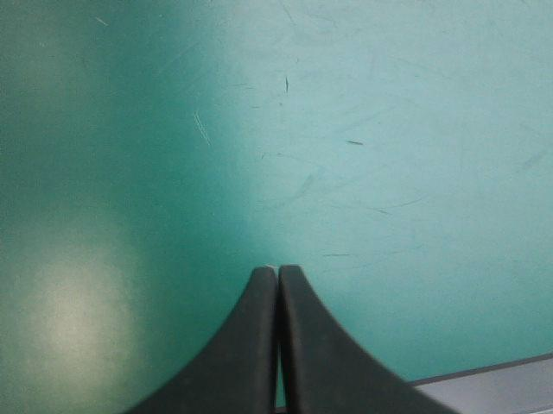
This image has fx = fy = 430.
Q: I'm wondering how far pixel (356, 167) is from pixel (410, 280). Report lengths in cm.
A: Around 7 cm.
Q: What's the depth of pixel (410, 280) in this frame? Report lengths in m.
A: Its depth is about 0.23 m.
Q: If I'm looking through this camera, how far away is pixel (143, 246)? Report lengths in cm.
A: The depth is 22 cm.
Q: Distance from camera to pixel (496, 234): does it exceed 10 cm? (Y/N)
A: Y
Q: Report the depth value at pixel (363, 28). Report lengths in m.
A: I'd estimate 0.25 m.
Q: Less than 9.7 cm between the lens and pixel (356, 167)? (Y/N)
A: N
